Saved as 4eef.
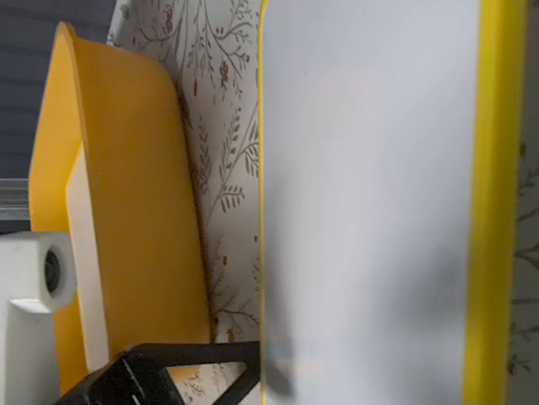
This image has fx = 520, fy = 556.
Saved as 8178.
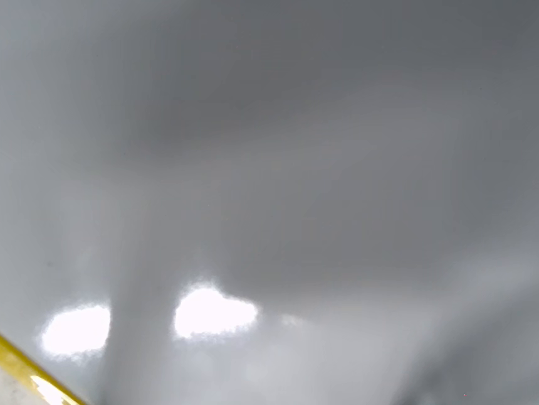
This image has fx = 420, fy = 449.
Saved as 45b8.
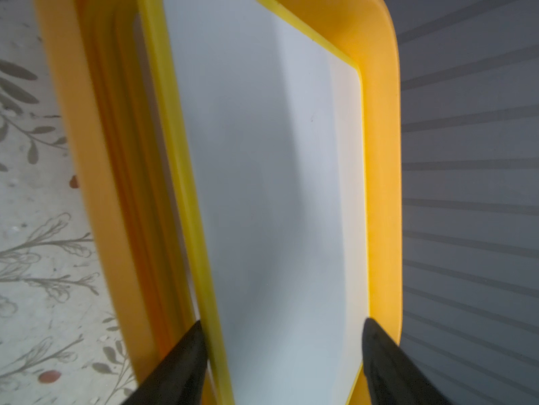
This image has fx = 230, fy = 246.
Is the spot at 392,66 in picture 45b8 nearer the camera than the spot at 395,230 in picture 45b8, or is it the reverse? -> spot at 392,66 in picture 45b8
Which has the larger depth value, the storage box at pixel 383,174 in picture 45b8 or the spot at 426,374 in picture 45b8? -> spot at 426,374 in picture 45b8
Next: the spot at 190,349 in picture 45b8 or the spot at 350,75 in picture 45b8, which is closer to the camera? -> spot at 190,349 in picture 45b8
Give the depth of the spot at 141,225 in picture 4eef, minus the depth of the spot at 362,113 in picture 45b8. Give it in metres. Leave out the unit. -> 0.109
